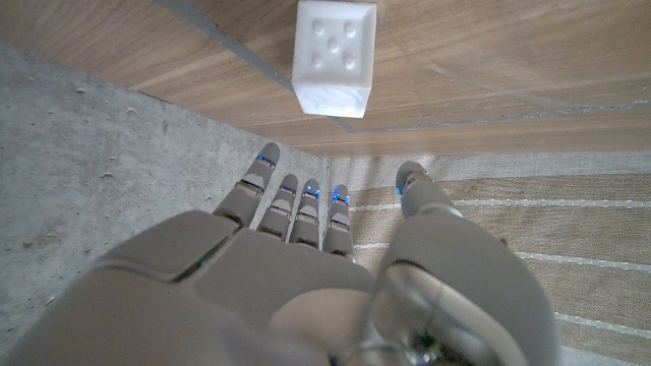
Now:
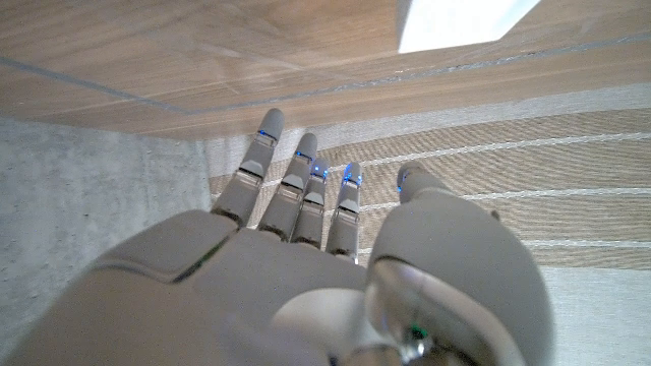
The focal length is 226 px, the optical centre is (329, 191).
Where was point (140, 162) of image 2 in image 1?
[289, 169]
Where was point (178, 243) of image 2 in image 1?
on the gripper
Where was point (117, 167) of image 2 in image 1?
[275, 171]
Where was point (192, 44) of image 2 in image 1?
[437, 66]
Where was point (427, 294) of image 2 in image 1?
moved
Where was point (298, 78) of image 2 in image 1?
[496, 102]
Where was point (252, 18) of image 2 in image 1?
[530, 38]
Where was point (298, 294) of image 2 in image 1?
moved
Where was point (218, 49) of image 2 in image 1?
[454, 70]
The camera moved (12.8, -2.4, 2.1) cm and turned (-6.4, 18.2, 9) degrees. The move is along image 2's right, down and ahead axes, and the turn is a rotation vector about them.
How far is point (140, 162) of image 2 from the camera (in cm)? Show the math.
Match in image 1: (289, 169)
Lens distortion: small
Without the rotation = (289, 169) rotated by (6.4, -18.2, -9) degrees = (201, 152)
Disparity in x = 201 − 140 = 61 px
Pixels from centre = 201 − 329 = -128 px
Depth = (focal length × move right − pixels from centre × move ahead) ÷ disparity = (226 × 12.8 − (-128) × 2.1) ÷ 61 = (2892.8 − (-268.8)) ÷ 61 = 3161.6 ÷ 61 = 51.8 cm
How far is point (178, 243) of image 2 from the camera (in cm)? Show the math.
Match in image 1: it moves with the camera, so can't triangulate
Depth ≈ 6.3 cm
